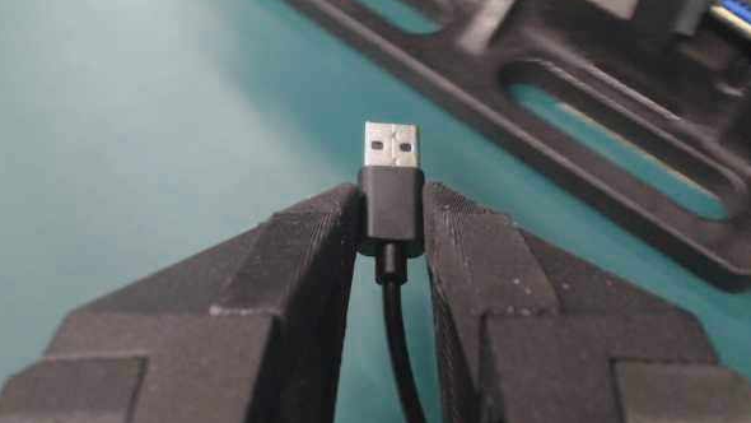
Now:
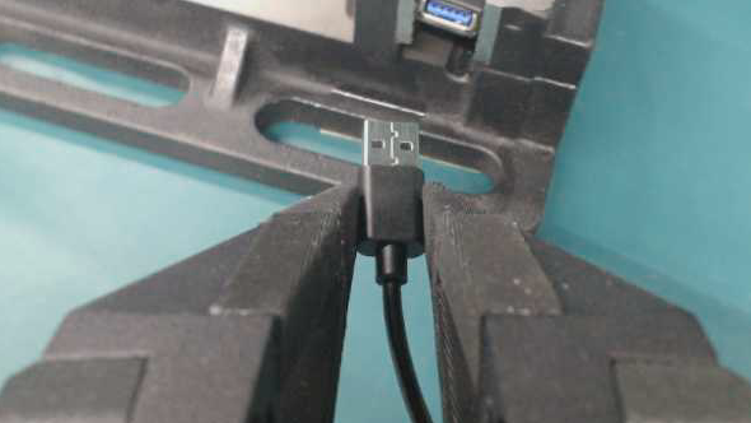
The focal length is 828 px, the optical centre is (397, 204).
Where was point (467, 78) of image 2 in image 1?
[742, 91]
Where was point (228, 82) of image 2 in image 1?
[485, 27]
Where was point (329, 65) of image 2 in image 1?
[593, 38]
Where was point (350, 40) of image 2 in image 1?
[625, 16]
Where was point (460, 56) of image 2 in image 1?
[742, 65]
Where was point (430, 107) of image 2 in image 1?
[686, 113]
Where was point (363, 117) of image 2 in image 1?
[609, 101]
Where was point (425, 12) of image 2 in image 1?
[720, 5]
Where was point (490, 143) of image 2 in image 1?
[740, 170]
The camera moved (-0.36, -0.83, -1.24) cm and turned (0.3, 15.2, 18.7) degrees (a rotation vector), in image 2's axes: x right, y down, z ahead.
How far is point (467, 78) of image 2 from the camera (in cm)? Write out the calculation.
In image 1: (742, 91)
Lens distortion: small
Without the rotation = (742, 91) rotated by (-0.3, -15.2, -18.7) degrees = (459, 39)
Disparity in y = 39 − 78 = -39 px
Pixels from centre = 39 − 204 = -165 px
Depth = (focal length × move down − pixels from centre × move ahead) ÷ disparity = (828 × (-0.83) − (-165) × (-1.24)) ÷ (-39) = (-687.24 − 204.6) ÷ (-39) = -891.84 ÷ (-39) = 22.9 cm
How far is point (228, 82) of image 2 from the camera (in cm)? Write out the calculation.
In image 1: (485, 27)
Lens distortion: small
Without the rotation = (485, 27) rotated by (-0.3, -15.2, -18.7) degrees = (206, 46)
Disparity in y = 46 − 82 = -36 px
Pixels from centre = 46 − 204 = -158 px
Depth = (focal length × move down − pixels from centre × move ahead) ÷ disparity = (828 × (-0.83) − (-158) × (-1.24)) ÷ (-36) = (-687.24 − 195.92) ÷ (-36) = -883.16 ÷ (-36) = 24.5 cm
